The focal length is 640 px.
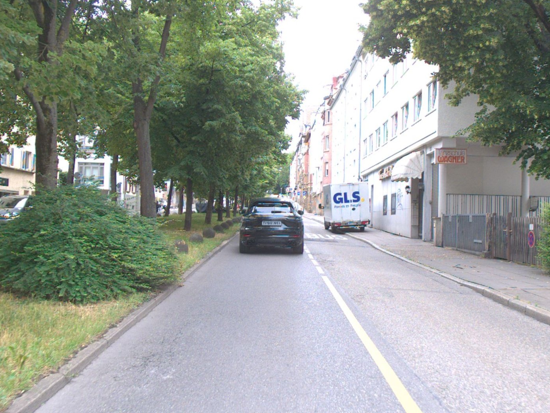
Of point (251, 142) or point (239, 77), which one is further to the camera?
point (251, 142)

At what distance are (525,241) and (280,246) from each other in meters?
6.81

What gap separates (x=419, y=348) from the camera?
6.75 metres

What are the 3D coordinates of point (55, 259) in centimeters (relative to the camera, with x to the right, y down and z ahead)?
(-294, 68, 865)

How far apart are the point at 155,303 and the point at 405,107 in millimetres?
24708

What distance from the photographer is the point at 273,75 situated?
94.8 feet

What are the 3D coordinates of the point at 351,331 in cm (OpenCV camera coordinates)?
(91, 142, 763)

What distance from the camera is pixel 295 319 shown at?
843cm

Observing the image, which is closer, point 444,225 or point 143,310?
point 143,310

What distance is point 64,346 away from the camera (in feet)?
19.2

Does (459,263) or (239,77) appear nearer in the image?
(459,263)

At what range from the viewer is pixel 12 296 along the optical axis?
28.0 ft

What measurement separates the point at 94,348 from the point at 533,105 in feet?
46.7

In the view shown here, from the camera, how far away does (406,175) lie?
90.8 ft

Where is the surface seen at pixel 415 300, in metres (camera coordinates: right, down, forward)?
(2.38, 1.51, 10.71)

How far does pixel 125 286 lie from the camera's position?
888cm

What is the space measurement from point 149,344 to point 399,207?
2774cm

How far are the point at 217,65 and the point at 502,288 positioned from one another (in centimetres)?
1329

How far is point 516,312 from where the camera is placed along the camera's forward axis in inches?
392

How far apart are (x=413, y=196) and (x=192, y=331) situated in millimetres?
23831

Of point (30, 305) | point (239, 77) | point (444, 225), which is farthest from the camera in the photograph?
point (444, 225)

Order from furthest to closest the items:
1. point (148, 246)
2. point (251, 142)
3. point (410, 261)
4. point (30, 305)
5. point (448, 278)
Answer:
1. point (251, 142)
2. point (410, 261)
3. point (448, 278)
4. point (148, 246)
5. point (30, 305)

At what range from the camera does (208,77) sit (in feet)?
79.0
